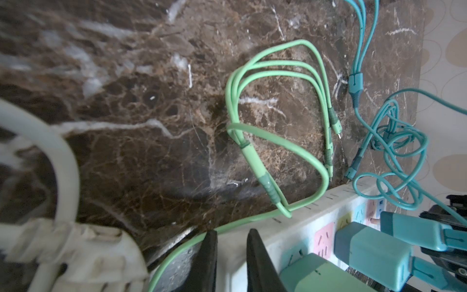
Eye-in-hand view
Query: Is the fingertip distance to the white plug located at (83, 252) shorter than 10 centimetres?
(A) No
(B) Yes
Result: B
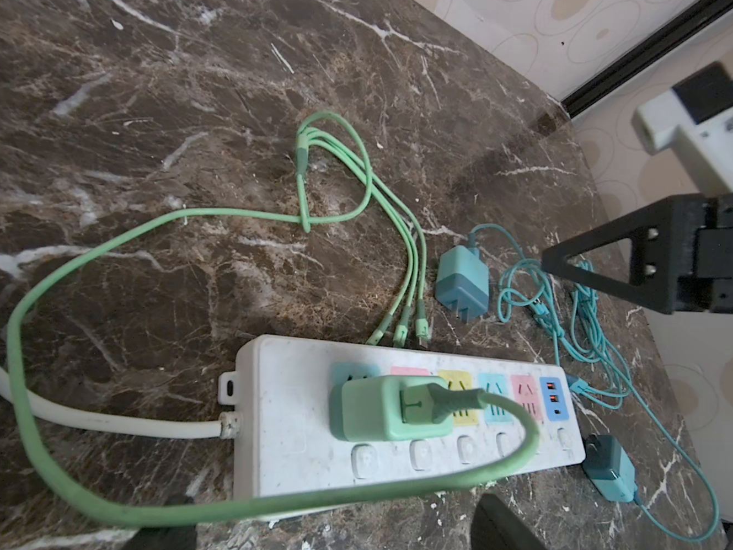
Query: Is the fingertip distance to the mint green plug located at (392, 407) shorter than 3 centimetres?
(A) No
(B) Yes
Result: A
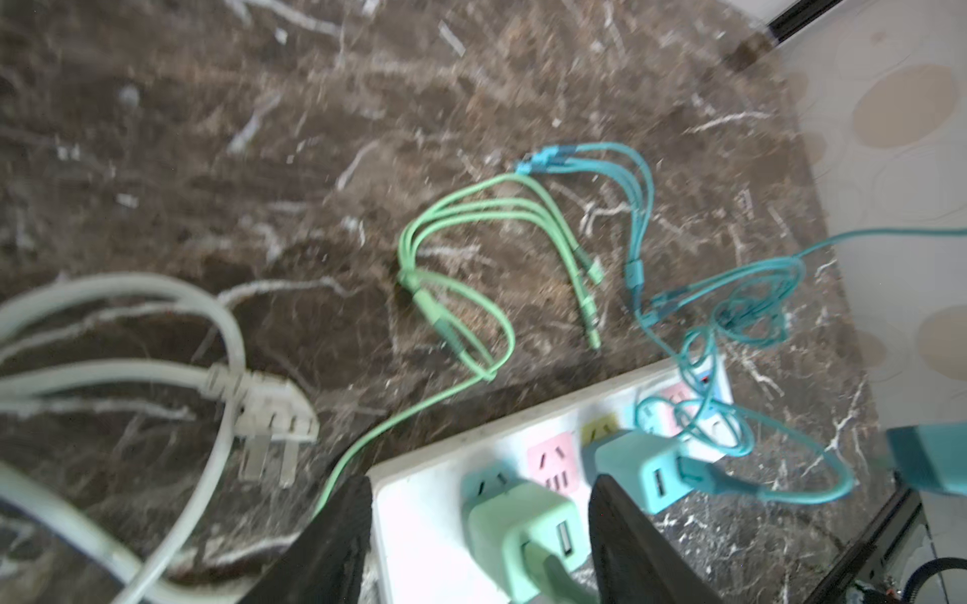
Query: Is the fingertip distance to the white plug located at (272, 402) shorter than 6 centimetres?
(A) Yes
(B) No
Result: B
